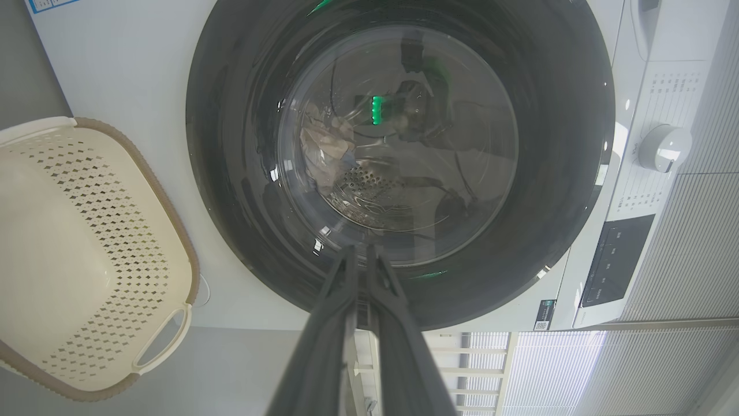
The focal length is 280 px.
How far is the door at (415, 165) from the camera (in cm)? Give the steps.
Actual size ≈ 48.7 cm
Endpoints: (191, 165), (599, 165)
Size in the image = 599 - 191 = 408 px
Distance from the camera = focal length × actual size / size in the image = 280 × 48.7 / 408 = 33.4 cm
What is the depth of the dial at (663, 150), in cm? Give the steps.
Actual size ≈ 5.4 cm
Endpoints: (656, 170), (673, 126)
Size in the image = √((673 - 656)² + (170 - 126)²) = 47 px
Distance from the camera = focal length × actual size / size in the image = 280 × 5.4 / 47 = 32.2 cm
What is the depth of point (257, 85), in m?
0.315
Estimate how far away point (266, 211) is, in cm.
37.3
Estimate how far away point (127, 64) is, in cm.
34.8
